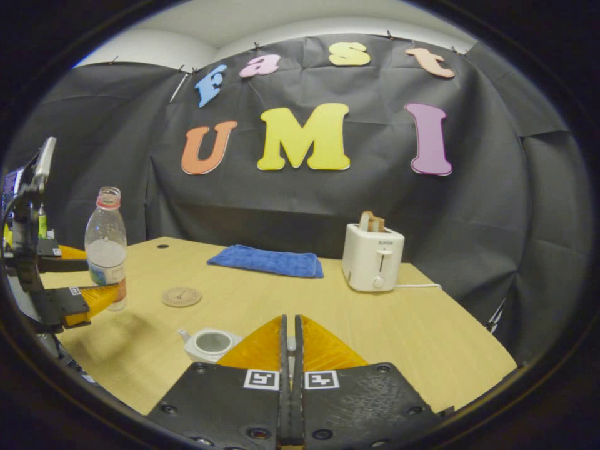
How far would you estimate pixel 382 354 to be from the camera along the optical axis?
0.216 m

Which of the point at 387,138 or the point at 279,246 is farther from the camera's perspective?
the point at 279,246

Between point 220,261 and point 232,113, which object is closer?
point 220,261

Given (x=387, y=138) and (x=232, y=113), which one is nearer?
(x=387, y=138)

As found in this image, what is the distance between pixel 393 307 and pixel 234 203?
0.698m

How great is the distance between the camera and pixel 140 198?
0.869m

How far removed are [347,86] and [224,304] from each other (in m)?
0.941

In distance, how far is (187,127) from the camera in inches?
34.80

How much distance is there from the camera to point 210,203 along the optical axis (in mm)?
800

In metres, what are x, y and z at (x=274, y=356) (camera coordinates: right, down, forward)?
(-0.013, 0.078, 0.082)

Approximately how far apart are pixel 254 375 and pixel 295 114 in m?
0.862

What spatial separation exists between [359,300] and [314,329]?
1.123 ft

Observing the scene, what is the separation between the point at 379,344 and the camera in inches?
9.60

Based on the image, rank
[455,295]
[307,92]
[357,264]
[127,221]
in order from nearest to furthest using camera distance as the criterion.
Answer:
[357,264], [455,295], [307,92], [127,221]

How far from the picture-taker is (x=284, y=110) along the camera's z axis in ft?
2.314

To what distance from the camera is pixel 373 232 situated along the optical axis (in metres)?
0.515

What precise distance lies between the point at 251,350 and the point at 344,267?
1.733 ft

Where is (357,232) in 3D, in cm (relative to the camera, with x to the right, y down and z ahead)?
(14.4, 2.0, 47.9)

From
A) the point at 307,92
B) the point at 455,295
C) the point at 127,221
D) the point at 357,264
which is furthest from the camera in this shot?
the point at 127,221

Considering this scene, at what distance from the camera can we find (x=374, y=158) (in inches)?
23.61

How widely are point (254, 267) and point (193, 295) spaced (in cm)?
22.4

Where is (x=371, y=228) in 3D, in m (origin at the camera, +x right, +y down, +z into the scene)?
(0.196, 0.010, 0.518)

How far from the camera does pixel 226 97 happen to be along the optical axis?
0.811 metres
